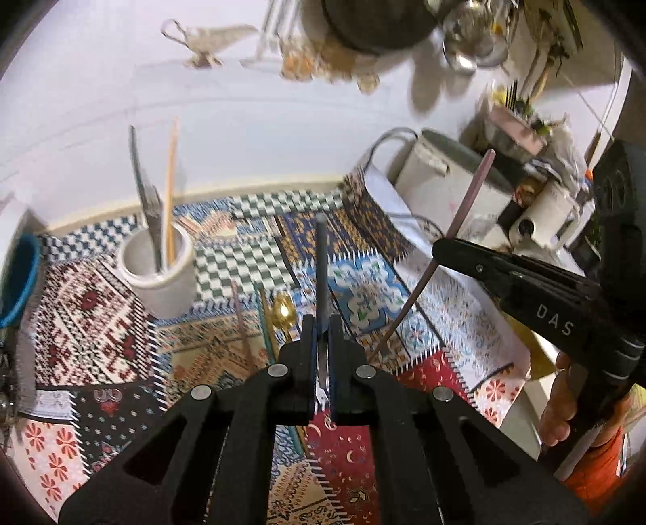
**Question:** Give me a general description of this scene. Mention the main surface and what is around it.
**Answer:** A table covered with a colorful patchwork-patterned cloth holds a white cup and several thin sticks and utensils, with black gripper arms in the foreground. A white wall with pans and ladles is behind it, and a second black robotic arm or gripper and a person's hand are on the right.

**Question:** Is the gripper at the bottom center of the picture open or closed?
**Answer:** It looks closed or nearly closed, with its jaws close together.

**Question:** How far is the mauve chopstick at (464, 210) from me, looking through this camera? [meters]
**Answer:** ~0.156 m

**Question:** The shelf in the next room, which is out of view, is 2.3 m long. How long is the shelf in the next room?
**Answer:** The shelf in the next room is 2.3 m long.

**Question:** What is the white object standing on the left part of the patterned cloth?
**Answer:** It is a white cup with a fork and a stick standing in it.

